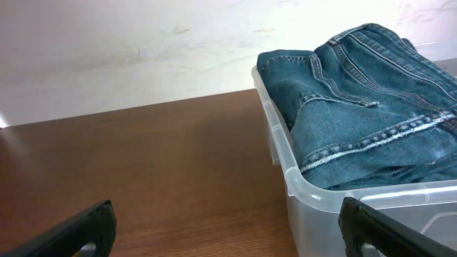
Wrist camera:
In the left-right direction, the container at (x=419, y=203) is displaced from the claw by 122 millimeters to the right.
